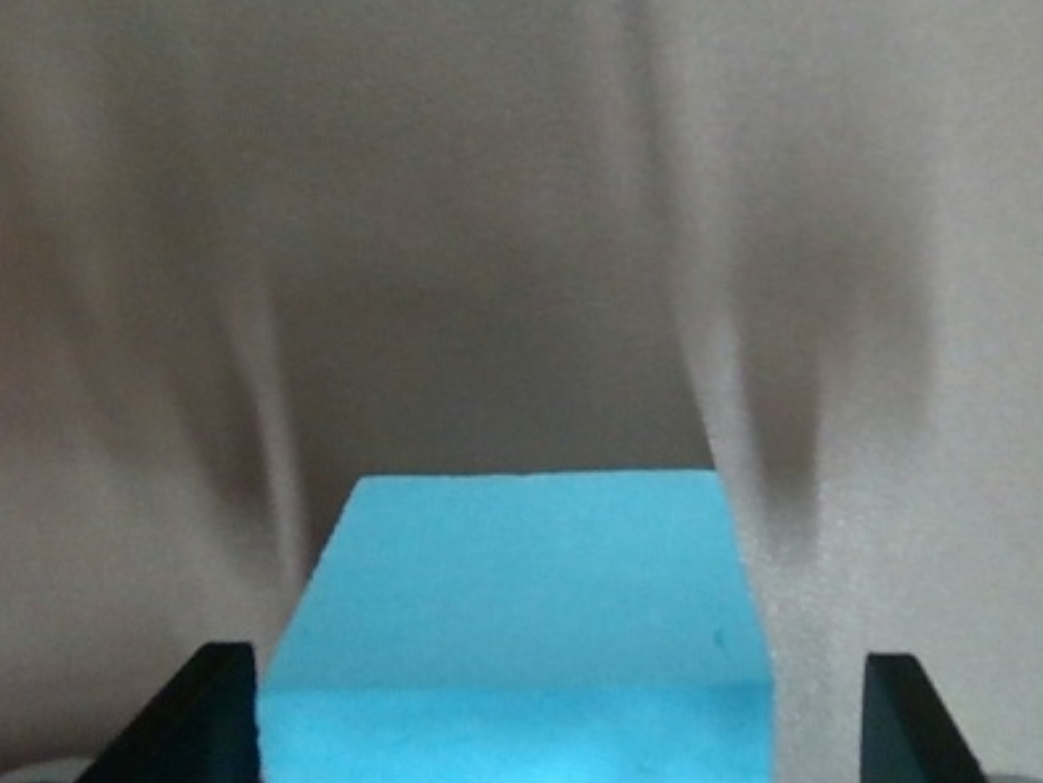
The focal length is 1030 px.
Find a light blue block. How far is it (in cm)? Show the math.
Position in the image: (516, 696)
Edge pixels: (261, 707), (770, 707)
Size in the image = 770 - 261 = 509 px
Actual size ≈ 5.7 cm
Depth = focal length × actual size / size in the image = 1030 × 5.7 / 509 = 11.5 cm
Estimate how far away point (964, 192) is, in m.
0.164
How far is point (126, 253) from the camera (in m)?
0.162
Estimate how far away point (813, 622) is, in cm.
18.4
